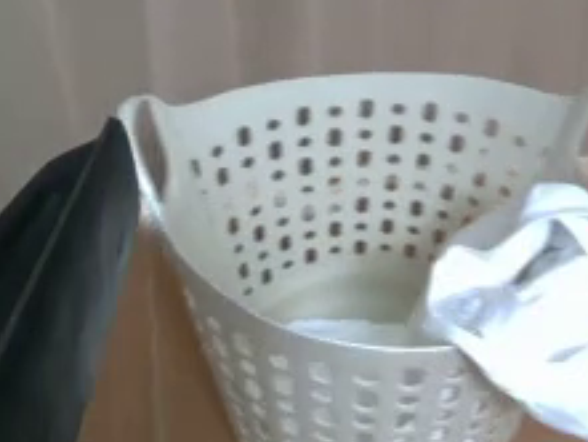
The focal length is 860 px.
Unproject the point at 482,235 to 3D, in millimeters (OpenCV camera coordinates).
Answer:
(167, 12, 742)

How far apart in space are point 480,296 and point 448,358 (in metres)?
0.070

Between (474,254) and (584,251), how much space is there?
3.52 inches

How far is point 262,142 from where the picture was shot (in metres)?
0.904

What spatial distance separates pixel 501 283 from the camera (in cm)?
68.4

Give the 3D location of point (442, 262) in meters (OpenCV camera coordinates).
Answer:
(0.123, 0.033, 0.693)

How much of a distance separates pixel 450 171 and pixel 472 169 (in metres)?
0.026

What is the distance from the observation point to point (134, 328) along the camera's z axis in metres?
1.072

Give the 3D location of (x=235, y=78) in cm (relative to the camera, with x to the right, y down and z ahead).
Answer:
(-6.8, -17.8, 108.2)

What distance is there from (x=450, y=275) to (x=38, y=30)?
59.4 cm

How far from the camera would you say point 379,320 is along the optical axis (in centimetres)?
104.6

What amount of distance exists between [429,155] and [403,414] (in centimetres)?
35.7

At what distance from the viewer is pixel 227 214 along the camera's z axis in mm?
913

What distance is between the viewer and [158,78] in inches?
40.81

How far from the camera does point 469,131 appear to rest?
915mm

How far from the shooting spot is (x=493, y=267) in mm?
692

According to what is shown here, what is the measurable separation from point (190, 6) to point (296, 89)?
0.192 meters

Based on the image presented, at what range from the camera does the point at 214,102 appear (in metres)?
0.849
